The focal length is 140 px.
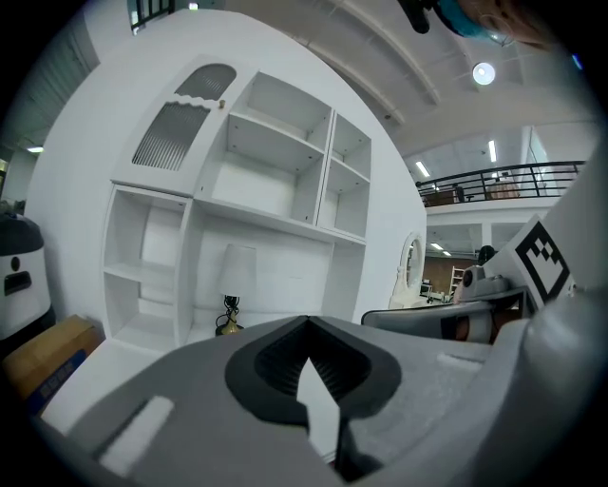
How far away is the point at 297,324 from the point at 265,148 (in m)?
0.665

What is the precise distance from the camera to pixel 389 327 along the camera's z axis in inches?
3.74

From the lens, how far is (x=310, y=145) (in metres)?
0.493

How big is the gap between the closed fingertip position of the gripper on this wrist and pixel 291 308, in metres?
0.703

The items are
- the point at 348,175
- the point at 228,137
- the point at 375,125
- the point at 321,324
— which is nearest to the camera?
the point at 321,324

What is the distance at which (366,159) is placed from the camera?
69.2 cm

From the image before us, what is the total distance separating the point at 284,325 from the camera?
0.093 meters

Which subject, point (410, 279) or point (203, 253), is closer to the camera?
point (203, 253)

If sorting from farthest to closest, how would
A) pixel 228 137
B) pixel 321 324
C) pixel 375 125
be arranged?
1. pixel 375 125
2. pixel 228 137
3. pixel 321 324

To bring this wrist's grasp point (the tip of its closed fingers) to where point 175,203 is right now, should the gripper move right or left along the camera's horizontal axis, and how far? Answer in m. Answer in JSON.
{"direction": "left", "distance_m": 0.396}

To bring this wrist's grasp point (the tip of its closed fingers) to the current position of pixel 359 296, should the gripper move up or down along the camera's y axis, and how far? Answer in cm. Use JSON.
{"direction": "down", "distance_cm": 18.6}

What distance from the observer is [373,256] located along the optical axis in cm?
104.1

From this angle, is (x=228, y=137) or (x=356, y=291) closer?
(x=228, y=137)

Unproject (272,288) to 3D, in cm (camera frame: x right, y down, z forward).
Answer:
(-16.7, 21.4, 69.5)

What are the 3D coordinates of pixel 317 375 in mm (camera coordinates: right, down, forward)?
(43, 446, 396)

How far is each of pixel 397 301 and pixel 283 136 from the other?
4.926ft

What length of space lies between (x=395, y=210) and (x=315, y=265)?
39.22 inches

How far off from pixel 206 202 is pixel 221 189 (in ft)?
0.852

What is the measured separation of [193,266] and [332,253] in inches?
27.46

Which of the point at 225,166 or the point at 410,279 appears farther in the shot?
the point at 410,279

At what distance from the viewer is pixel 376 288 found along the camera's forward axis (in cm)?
108.6

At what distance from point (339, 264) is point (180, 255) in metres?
0.698

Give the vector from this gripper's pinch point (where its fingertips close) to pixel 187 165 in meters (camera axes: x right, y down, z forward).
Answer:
(-0.335, -0.276, 0.191)

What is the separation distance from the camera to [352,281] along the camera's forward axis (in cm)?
67.1

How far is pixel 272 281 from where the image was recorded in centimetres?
69.4

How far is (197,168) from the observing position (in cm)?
31.5

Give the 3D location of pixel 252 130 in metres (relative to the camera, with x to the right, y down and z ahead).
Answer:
(-0.197, -0.428, 0.430)
